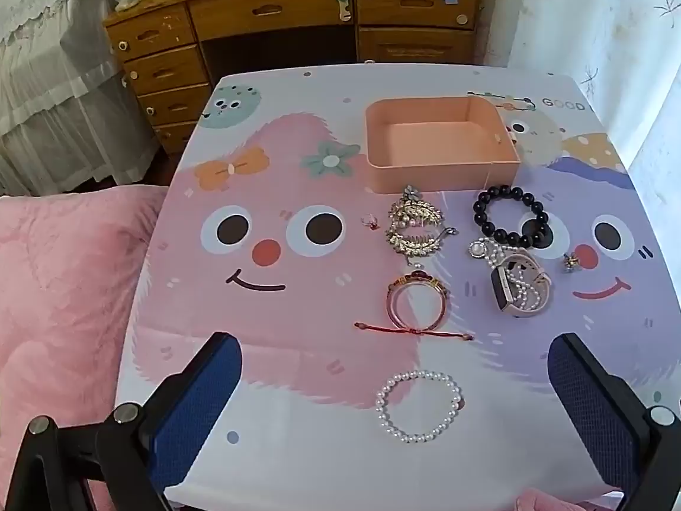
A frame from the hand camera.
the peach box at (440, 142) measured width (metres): 0.185
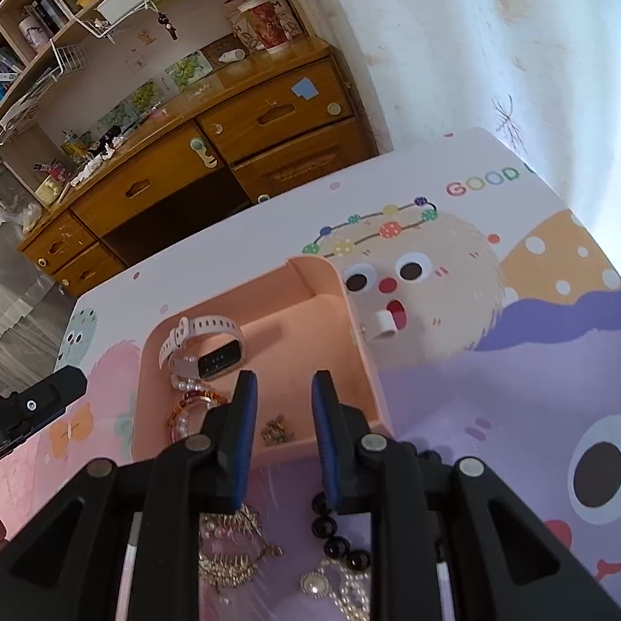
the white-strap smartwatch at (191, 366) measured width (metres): 0.068
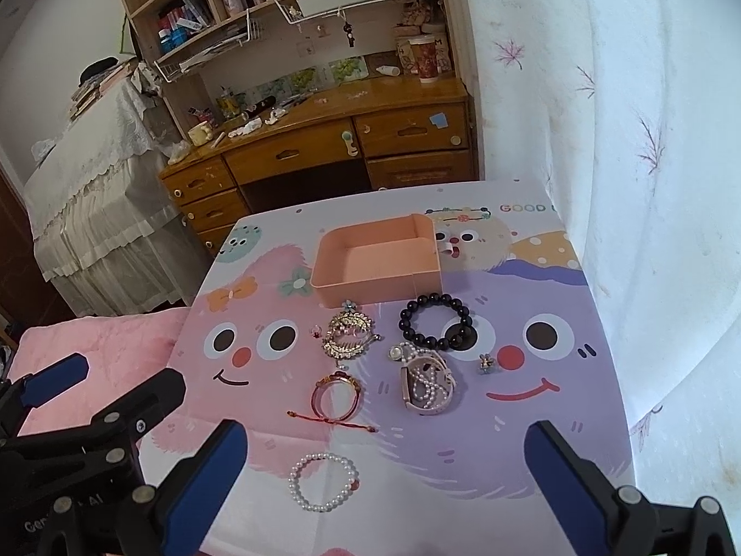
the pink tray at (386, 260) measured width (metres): 0.190
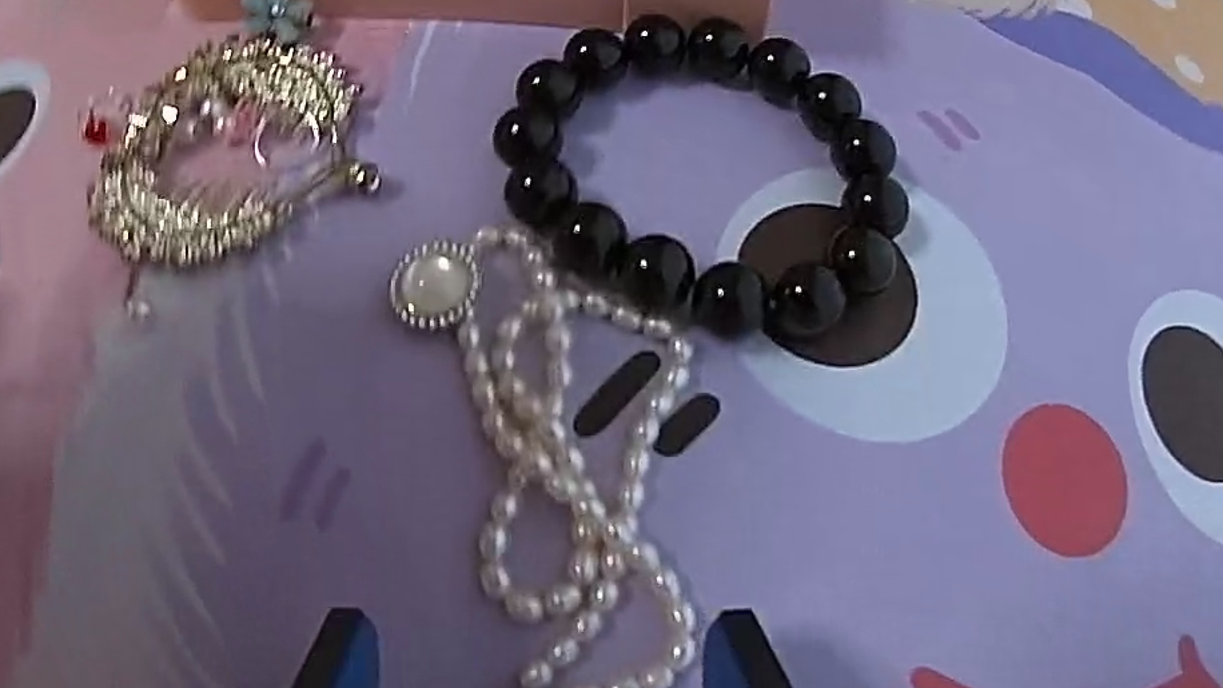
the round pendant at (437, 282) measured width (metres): 0.019
